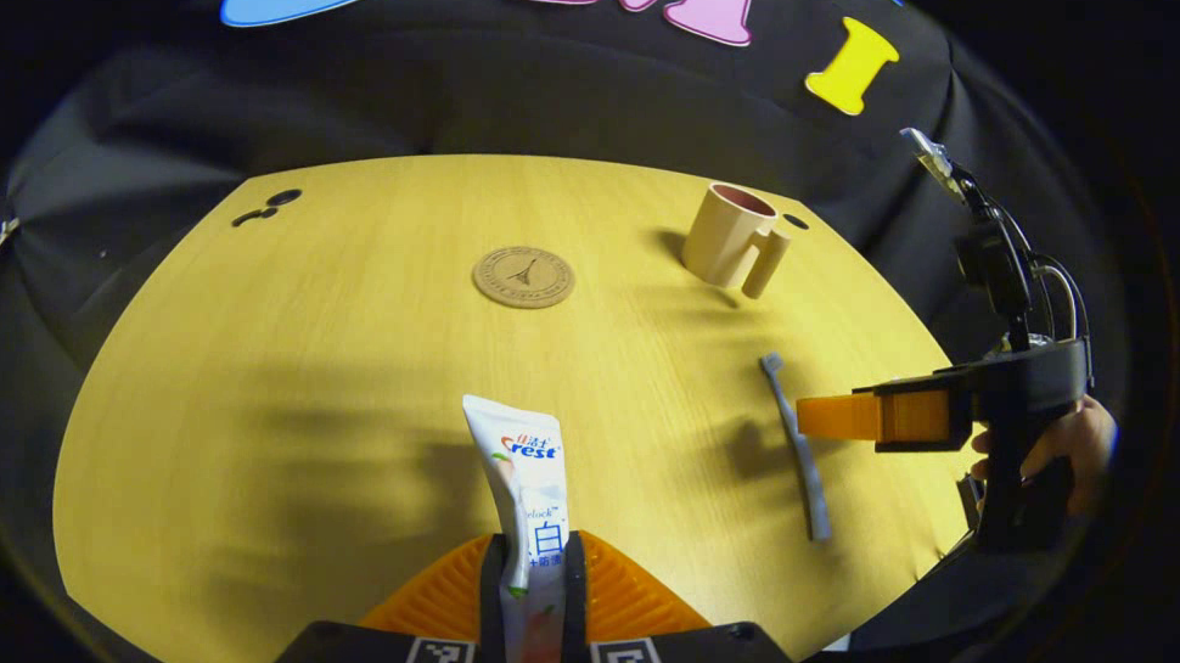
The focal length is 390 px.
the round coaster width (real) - 9.1 cm
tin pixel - no tin in this image
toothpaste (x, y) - (529, 495)
